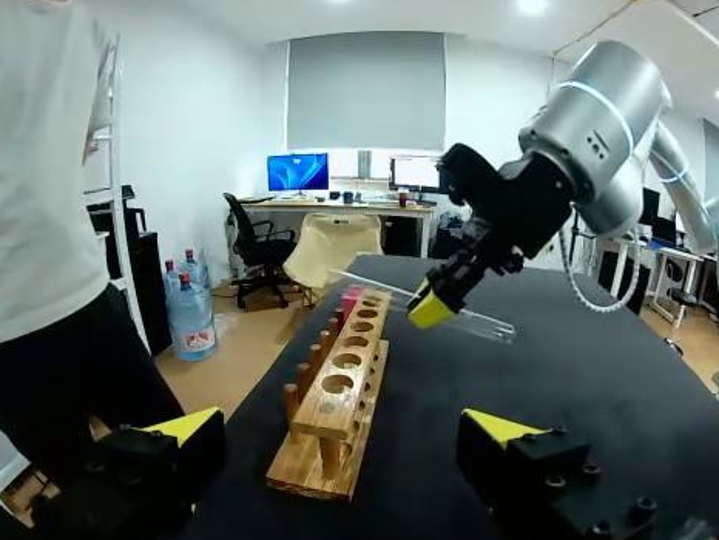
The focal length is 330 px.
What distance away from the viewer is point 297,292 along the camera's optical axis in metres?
2.661

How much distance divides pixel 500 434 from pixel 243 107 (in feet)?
10.266

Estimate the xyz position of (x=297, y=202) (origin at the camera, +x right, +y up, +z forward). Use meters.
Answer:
(-0.503, 0.552, 2.583)

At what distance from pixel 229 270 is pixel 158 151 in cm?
132.4

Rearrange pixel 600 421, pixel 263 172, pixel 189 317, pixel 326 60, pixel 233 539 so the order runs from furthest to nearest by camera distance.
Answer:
pixel 263 172 > pixel 326 60 > pixel 189 317 > pixel 600 421 > pixel 233 539

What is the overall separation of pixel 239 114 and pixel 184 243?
1.287 m

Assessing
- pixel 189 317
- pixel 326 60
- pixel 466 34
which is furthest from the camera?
pixel 326 60

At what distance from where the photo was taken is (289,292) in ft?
8.640

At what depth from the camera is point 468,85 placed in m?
2.538

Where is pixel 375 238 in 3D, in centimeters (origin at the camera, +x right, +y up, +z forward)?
(10.0, 19.4, 199.0)

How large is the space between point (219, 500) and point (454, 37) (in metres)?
3.415

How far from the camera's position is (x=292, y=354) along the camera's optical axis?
41.5 centimetres

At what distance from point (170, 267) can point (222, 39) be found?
6.572 feet

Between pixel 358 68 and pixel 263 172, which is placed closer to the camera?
pixel 358 68

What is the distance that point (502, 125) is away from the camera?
258.3cm

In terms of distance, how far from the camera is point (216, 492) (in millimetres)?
195

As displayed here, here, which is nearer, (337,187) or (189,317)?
(189,317)

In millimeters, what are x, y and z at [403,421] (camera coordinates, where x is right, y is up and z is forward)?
(45, -150, 296)

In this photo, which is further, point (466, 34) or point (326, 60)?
point (326, 60)

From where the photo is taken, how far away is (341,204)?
2.415 metres

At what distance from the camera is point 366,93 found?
2.712 meters

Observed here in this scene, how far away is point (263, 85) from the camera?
9.146 feet

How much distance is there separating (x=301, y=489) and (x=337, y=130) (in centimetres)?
305.7
